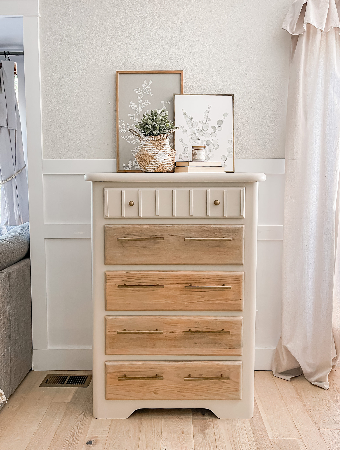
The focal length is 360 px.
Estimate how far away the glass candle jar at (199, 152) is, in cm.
171.8
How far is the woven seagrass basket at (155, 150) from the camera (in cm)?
161.7
